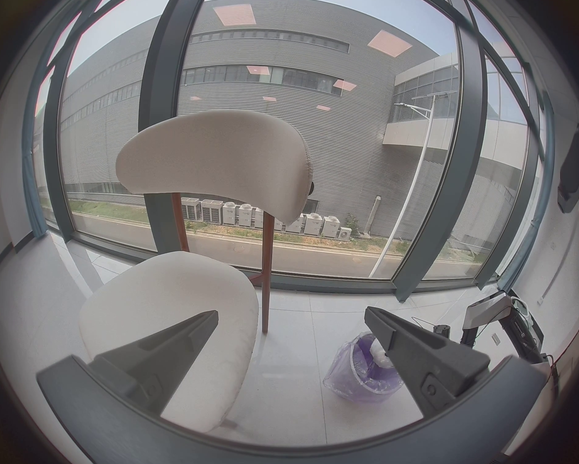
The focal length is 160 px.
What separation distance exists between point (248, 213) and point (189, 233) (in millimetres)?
375

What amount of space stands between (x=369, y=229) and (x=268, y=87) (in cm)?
85.5

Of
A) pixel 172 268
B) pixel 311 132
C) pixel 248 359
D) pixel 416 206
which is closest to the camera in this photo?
pixel 248 359

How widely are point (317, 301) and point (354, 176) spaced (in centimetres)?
68.0

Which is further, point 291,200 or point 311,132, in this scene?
point 311,132

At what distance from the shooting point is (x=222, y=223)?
2.646 feet

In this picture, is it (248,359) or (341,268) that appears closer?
(248,359)

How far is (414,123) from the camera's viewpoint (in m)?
0.546

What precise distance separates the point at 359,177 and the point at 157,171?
30.43 inches

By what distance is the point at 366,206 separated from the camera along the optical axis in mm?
780

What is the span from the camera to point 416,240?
0.828m

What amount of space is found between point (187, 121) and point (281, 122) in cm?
19.8

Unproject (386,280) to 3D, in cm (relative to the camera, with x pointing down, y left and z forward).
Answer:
(33.8, -67.9, 98.6)

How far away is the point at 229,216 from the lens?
791 millimetres

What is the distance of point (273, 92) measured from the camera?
52.1 centimetres

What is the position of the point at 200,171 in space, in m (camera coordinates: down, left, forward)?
(-0.129, 0.190, 0.302)

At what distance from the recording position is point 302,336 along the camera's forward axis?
0.653 metres

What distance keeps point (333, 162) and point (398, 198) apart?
412 millimetres

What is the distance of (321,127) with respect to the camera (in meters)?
0.600

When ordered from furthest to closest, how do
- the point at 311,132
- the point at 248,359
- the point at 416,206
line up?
the point at 416,206
the point at 311,132
the point at 248,359

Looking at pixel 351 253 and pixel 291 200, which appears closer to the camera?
pixel 291 200

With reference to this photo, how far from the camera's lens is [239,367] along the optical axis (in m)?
0.199

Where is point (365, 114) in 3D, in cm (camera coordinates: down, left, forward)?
(-51.0, -33.0, 55.7)
